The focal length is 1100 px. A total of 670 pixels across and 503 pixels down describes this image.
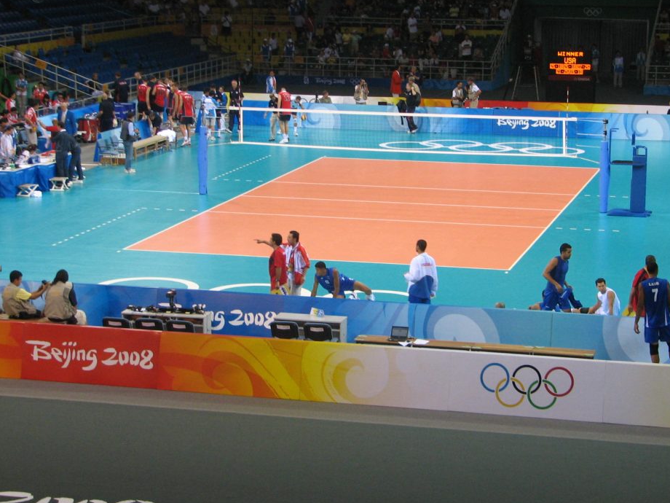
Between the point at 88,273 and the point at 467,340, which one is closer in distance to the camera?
the point at 467,340

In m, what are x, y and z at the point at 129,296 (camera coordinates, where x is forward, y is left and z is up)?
(15.59, 2.91, -0.63)

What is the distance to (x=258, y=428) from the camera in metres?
12.8

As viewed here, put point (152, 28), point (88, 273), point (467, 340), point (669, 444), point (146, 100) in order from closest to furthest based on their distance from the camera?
point (669, 444), point (467, 340), point (88, 273), point (146, 100), point (152, 28)

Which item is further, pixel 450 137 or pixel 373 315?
pixel 450 137

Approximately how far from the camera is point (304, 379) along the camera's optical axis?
44.7 ft

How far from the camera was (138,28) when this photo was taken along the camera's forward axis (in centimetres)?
4595

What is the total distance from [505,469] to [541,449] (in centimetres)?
72

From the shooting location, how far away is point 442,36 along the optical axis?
4714 centimetres

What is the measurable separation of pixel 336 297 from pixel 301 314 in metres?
0.80

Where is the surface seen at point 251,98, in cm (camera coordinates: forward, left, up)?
(3996, 304, 559)

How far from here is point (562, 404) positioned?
13.0 meters

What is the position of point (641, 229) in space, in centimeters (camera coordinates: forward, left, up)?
(2270, -636, 46)

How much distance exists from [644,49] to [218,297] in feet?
125

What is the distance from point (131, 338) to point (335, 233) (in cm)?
871

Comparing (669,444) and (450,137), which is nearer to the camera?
(669,444)

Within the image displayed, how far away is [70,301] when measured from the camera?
14.9 meters

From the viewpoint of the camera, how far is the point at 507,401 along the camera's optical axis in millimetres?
13096

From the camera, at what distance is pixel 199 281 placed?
61.4 feet

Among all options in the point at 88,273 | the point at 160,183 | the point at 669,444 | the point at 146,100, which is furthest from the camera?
the point at 146,100

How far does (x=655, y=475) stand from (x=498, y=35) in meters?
37.3

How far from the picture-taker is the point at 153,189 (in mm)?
26760

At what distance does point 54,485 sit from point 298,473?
251 centimetres
